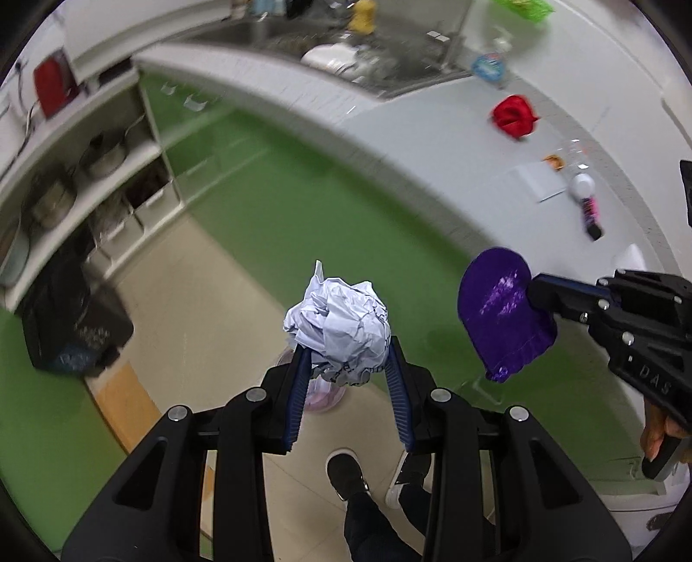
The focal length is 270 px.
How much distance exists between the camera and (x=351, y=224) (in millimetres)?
323

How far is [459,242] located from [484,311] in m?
0.097

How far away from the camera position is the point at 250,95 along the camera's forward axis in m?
0.244

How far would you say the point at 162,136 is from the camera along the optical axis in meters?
0.633

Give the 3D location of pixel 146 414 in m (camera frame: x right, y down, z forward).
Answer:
(-0.760, 0.512, 0.706)

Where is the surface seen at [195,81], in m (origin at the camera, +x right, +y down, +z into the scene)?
(-0.237, -0.317, 0.282)

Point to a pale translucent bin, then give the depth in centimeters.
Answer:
(322, 389), 83.2 centimeters

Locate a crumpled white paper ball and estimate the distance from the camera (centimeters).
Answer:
[340, 322], 10.2 centimeters

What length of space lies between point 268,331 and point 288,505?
2.187 feet

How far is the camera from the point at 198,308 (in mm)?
927

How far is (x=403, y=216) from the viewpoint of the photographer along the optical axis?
250mm

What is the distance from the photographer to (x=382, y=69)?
34.3cm

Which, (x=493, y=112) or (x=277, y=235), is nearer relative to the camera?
(x=493, y=112)

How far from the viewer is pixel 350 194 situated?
0.281 metres

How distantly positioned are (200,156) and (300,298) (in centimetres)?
46.1

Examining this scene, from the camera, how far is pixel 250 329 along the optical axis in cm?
93.0

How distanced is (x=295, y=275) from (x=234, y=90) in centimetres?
43.8

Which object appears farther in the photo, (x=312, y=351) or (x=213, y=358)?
(x=213, y=358)

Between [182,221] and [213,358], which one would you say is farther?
[182,221]
